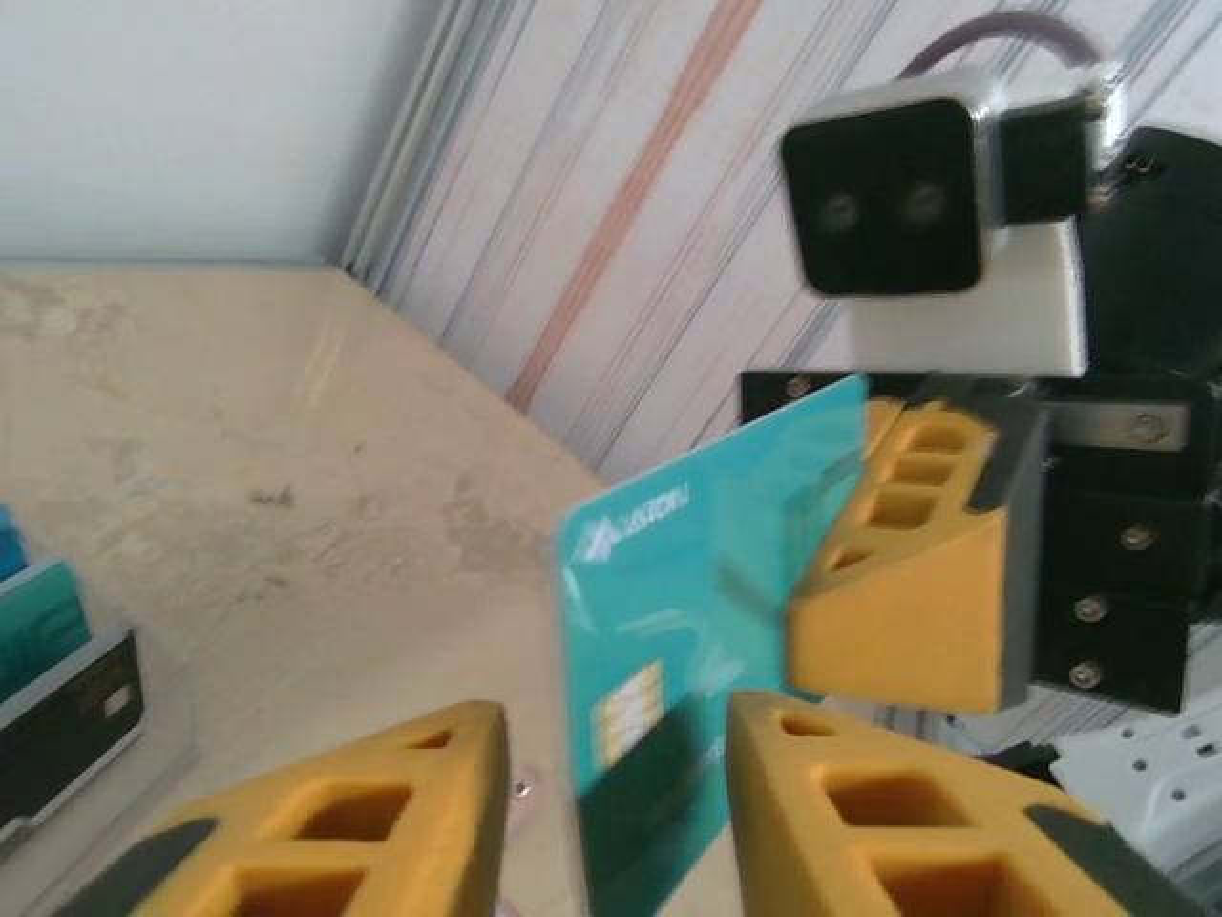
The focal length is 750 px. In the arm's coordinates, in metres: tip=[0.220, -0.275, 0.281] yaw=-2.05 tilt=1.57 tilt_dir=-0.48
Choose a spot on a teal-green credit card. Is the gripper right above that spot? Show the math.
Teal-green credit card: pixel (44, 625)
Spot straight below the gripper: (609, 725)
Offset right in the image ≈ -0.138 m
Offset up in the image ≈ 0.159 m
Image right, in the arm's axes = (cos(yaw), sin(yaw)) = (cos(-2.05), sin(-2.05)) = (-0.461, -0.887)
Image up, in the arm's axes = (-sin(yaw), cos(yaw)) = (0.887, -0.461)
Move = offset right × image right + offset up × image up = -0.138 × (-0.461, -0.887) + 0.159 × (0.887, -0.461) = (0.205, 0.049) m
Goal = tip + move = (0.220, -0.275) + (0.205, 0.049) = (0.425, -0.226) m
Distance to move = √(0.205² + 0.049²) = 0.211 m
Lined up (within 0.02 m)? 0.211 ≥ 0.02, so no
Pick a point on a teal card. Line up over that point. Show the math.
Teal card: pixel (680, 564)
Spot straight below the gripper: (609, 725)
Offset right in the image ≈ -0.001 m
Offset up in the image ≈ 0.007 m
Image right, in the arm's axes = (cos(yaw), sin(yaw)) = (cos(-2.05), sin(-2.05)) = (-0.461, -0.887)
Image up, in the arm's axes = (-sin(yaw), cos(yaw)) = (0.887, -0.461)
Move = offset right × image right + offset up × image up = -0.001 × (-0.461, -0.887) + 0.007 × (0.887, -0.461) = (0.007, -0.002) m
Goal = tip + move = (0.220, -0.275) + (0.007, -0.002) = (0.227, -0.277) m
Distance to move = √(0.007² + (-0.002)²) = 0.007 m
Lined up already (within 0.02 m)? 0.007 < 0.02, so yes
